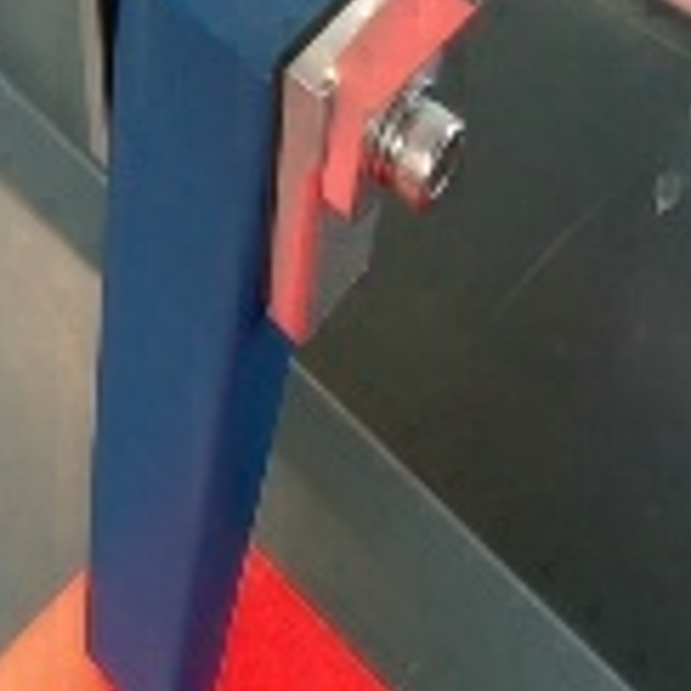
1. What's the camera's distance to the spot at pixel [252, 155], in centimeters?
12.1 centimeters
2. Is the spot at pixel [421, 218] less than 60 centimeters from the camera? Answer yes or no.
yes
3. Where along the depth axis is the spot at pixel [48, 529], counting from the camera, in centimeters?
31.4 centimeters
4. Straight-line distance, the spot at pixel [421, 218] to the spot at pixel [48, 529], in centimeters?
16.0 centimeters
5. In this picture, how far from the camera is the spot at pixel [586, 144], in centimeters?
28.4 centimeters
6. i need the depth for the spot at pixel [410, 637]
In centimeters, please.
31.6 centimeters
